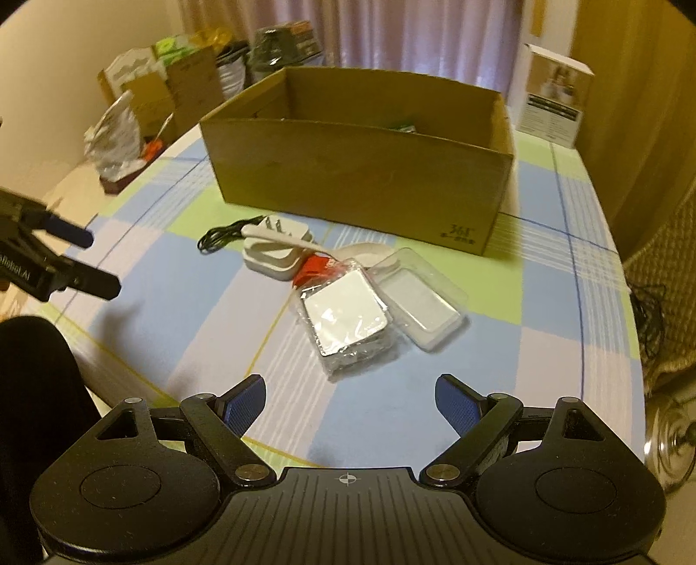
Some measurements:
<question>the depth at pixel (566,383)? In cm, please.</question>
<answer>23.6 cm</answer>
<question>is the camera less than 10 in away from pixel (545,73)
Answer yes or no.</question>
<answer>No</answer>
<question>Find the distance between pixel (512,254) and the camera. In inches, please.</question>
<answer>13.0 in</answer>
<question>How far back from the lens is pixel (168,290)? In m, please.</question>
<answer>0.310 m</answer>
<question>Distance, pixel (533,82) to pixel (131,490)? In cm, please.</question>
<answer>69.5 cm</answer>
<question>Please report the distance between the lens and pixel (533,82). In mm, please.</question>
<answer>424 mm</answer>
